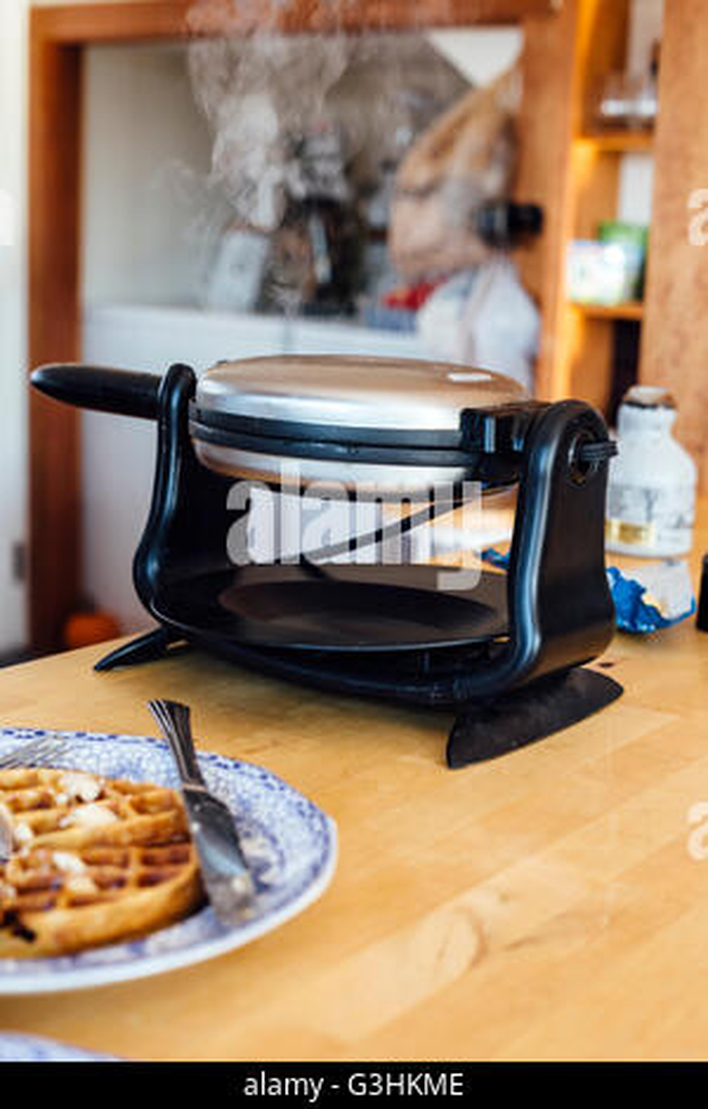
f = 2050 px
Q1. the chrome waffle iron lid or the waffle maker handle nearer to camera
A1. the chrome waffle iron lid

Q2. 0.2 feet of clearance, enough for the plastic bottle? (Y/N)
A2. N

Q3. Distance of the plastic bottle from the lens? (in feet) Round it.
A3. about 6 feet

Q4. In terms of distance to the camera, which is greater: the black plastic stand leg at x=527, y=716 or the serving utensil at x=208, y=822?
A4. the black plastic stand leg

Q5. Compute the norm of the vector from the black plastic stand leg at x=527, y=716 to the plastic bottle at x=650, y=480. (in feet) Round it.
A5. about 2 feet

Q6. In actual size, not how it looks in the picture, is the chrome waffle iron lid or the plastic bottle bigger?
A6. the chrome waffle iron lid

